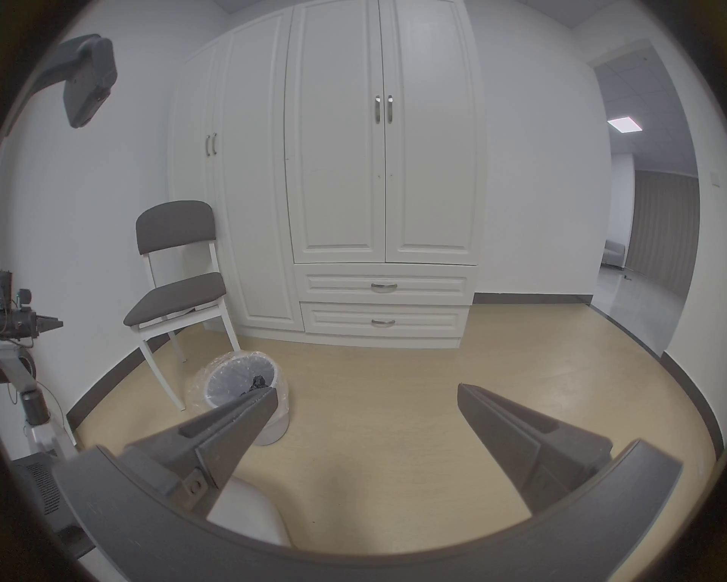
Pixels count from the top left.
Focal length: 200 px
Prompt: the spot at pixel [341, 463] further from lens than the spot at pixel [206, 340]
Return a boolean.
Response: false

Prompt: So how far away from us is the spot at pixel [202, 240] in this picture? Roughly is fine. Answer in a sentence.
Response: In camera coordinates, the spot at pixel [202, 240] has a depth of 76 centimetres.

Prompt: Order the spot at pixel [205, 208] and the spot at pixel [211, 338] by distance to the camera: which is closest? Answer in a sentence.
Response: Weighing the spot at pixel [205, 208] against the spot at pixel [211, 338] for camera distance, the nearer is the spot at pixel [205, 208].

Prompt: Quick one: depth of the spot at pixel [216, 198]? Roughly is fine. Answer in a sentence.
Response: From the viewpoint of this photo, the spot at pixel [216, 198] is 75 centimetres away.

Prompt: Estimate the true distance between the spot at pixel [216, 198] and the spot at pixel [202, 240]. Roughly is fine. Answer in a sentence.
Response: A straight line from the spot at pixel [216, 198] to the spot at pixel [202, 240] would be 21 centimetres long.

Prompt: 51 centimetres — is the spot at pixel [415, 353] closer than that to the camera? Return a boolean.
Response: false

